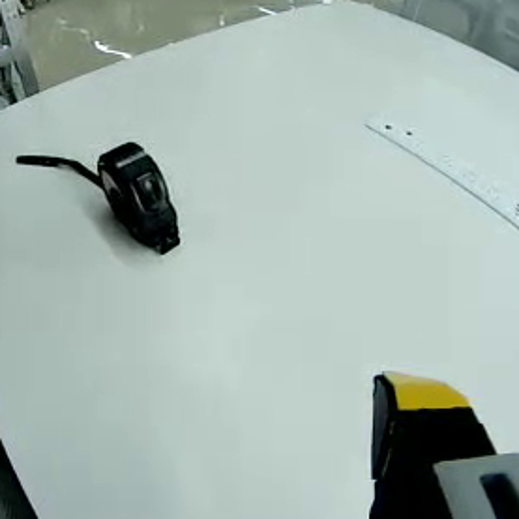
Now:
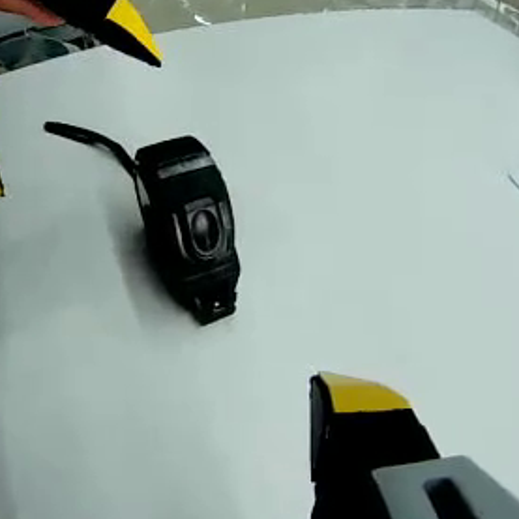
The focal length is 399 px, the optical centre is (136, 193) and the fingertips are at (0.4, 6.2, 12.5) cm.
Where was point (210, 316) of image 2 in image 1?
[166, 247]
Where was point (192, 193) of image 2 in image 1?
[139, 172]
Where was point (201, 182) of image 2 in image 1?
[143, 165]
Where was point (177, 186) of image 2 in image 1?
[129, 170]
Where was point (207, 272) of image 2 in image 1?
[156, 218]
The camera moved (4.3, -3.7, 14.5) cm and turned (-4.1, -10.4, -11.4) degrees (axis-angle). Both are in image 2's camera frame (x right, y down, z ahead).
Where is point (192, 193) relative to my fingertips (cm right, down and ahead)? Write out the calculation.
Same point in image 1: (139, 172)
Lens distortion: small
Corrected for the turn = (139, 172) rotated by (4.1, 10.4, 11.4) degrees = (219, 151)
Disparity in y = 151 − 193 = -42 px
Pixels from centre = 151 − 193 = -42 px
Depth = (focal length × move down − pixels from centre × move ahead) / disparity = (399 × (-3.7) − (-42) × 14.5) / (-42) = (-1476.3 − (-609)) / (-42) = -867.3 / (-42) = 20.6 cm
Right of the camera = (x − centre x) × depth / focal length = (192 − 136) × 20.6 / 399 = 2.9 cm
Down from the camera = (y − centre y) × depth / focal length = (193 − 193) × 20.6 / 399 = 0.0 cm
From the fingertips = (right, down, depth) − fingertips = (2.9, 0.0, 20.6) − (0.4, 6.2, 12.5) = (2.5, -6.2, 8.1) cm
Between the fingers? no
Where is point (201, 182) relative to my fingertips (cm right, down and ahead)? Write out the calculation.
Same point in image 1: (143, 165)
Lens distortion: small
Corrected for the turn = (143, 165) rotated by (4.1, 10.4, 11.4) degrees = (225, 145)
Disparity in y = 145 − 182 = -37 px
Pixels from centre = 145 − 193 = -48 px
Depth = (focal length × move down − pixels from centre × move ahead) / disparity = (399 × (-3.7) − (-48) × 14.5) / (-37) = (-1476.3 − (-696)) / (-37) = -780.3 / (-37) = 21.1 cm
Right of the camera = (x − centre x) × depth / focal length = (201 − 136) × 21.1 / 399 = 3.4 cm
Down from the camera = (y − centre y) × depth / focal length = (182 − 193) × 21.1 / 399 = -0.6 cm
From the fingertips = (right, down, depth) − fingertips = (3.4, -0.6, 21.1) − (0.4, 6.2, 12.5) = (3.0, -6.8, 8.6) cm
Between the fingers? no
